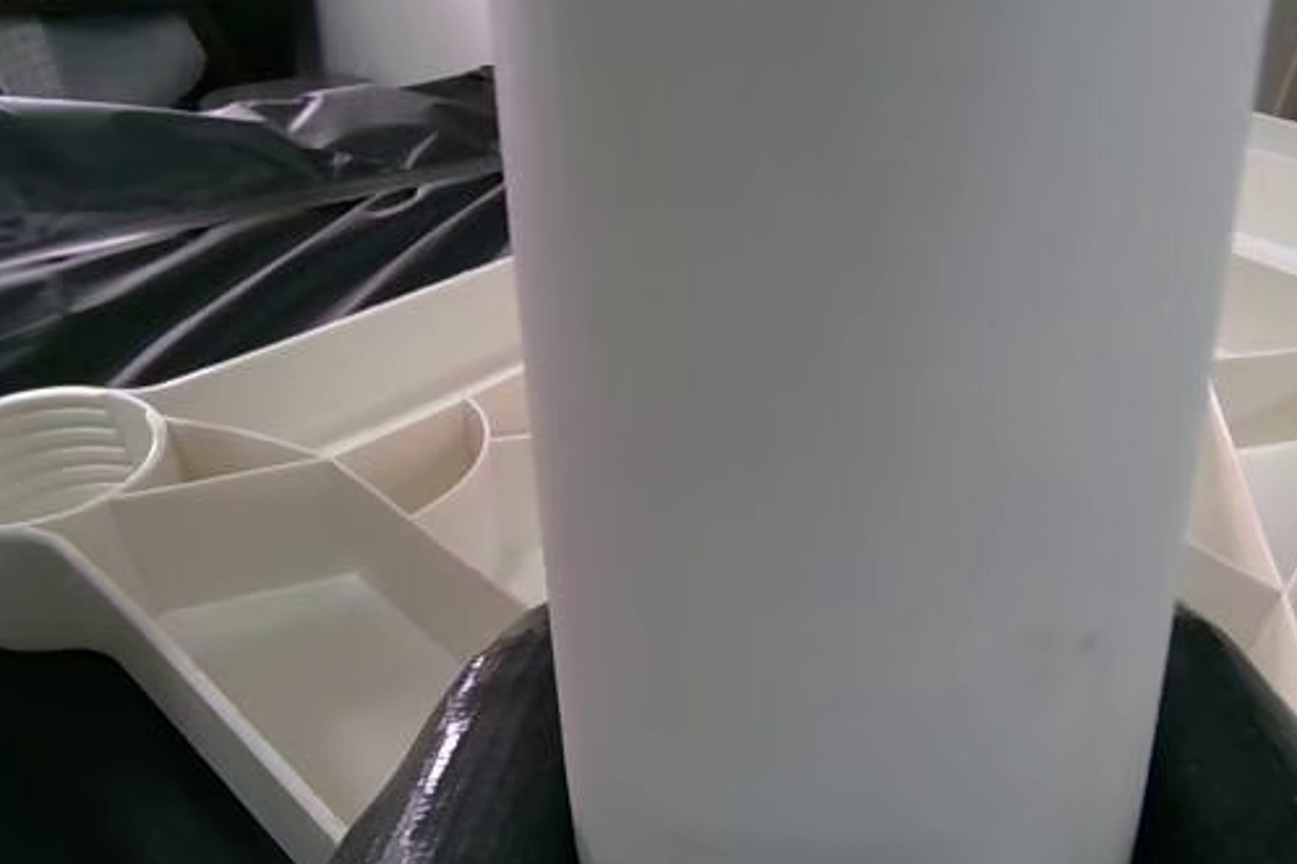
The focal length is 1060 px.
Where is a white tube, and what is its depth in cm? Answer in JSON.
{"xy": [953, 536], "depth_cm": 5.3}
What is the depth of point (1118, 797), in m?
0.061
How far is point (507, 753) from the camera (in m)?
0.065
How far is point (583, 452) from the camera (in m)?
0.058
